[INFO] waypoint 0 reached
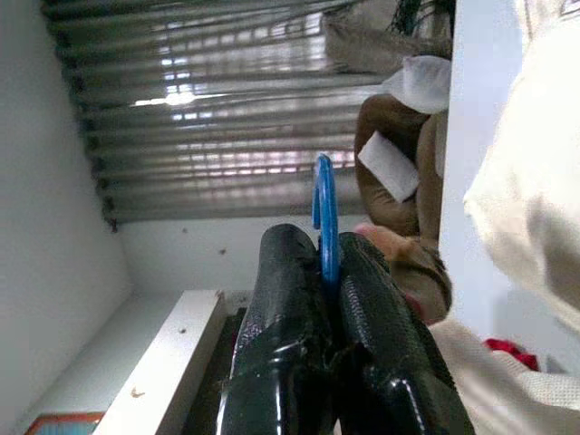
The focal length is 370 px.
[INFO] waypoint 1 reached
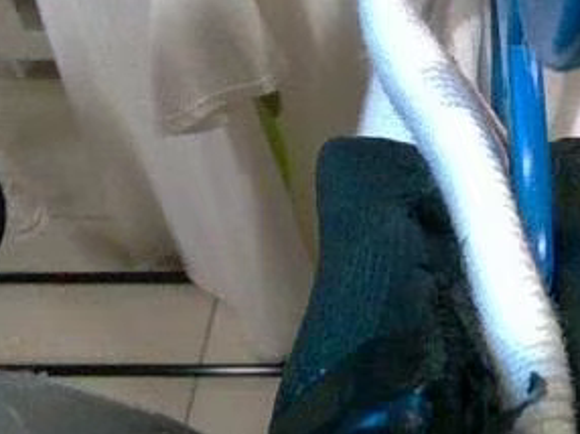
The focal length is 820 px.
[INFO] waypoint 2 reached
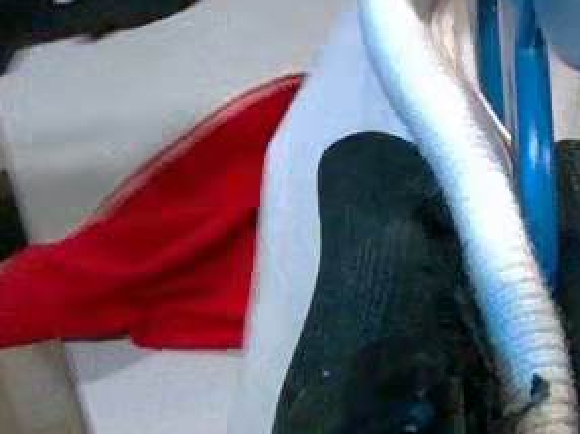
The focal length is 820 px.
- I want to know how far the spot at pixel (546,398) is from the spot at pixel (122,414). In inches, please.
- 12.9 inches
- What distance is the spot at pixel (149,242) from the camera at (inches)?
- 15.3 inches
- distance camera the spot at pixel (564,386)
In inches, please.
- 2.4 inches
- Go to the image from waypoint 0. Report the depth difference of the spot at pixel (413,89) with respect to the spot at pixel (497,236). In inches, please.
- 34.6 inches
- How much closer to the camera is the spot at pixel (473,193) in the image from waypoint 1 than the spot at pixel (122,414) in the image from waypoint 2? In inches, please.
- 11.9 inches
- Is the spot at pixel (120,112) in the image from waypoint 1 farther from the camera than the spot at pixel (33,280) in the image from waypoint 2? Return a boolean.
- true
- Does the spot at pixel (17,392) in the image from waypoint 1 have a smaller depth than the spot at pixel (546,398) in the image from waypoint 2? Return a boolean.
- false
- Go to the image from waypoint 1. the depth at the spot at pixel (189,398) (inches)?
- 40.1 inches
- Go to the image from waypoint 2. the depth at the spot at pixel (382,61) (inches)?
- 2.9 inches
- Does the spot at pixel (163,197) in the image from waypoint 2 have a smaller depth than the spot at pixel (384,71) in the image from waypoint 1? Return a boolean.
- false
